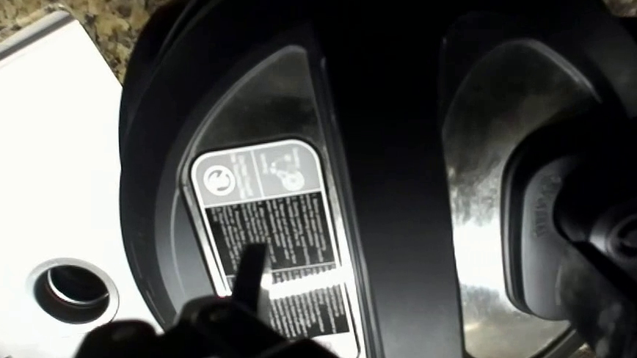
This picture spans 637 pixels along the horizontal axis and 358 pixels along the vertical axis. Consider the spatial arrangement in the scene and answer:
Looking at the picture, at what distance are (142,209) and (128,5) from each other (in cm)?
24.9

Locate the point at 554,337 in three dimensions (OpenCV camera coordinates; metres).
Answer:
(0.103, 0.070, 0.233)

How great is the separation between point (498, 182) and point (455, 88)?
41 millimetres

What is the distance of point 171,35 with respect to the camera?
0.737ft

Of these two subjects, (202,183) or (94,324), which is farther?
(94,324)

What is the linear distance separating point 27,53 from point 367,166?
51.1cm

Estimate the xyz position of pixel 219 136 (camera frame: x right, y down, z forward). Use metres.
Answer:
(-0.035, -0.015, 0.190)

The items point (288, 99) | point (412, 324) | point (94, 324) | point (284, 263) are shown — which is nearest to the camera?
point (412, 324)

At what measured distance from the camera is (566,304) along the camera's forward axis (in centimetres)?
15.5

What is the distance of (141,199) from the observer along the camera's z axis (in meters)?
0.202

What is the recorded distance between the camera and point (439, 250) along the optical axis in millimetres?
161

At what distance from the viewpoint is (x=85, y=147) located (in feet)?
1.957

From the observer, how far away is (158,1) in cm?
39.9

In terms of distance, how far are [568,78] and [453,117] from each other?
0.043 m

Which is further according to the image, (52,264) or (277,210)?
(52,264)

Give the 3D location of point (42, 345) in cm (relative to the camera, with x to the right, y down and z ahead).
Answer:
(-36.9, 22.2, 70.6)

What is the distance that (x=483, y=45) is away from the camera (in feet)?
0.578

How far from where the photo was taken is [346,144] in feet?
0.538

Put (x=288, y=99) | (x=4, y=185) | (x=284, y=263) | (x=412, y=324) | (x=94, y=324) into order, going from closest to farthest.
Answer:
1. (x=412, y=324)
2. (x=288, y=99)
3. (x=284, y=263)
4. (x=4, y=185)
5. (x=94, y=324)

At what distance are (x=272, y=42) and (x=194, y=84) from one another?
0.102ft

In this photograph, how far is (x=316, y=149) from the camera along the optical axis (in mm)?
191

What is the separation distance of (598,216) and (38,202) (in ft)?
1.998

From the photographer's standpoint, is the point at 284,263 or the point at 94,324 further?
the point at 94,324
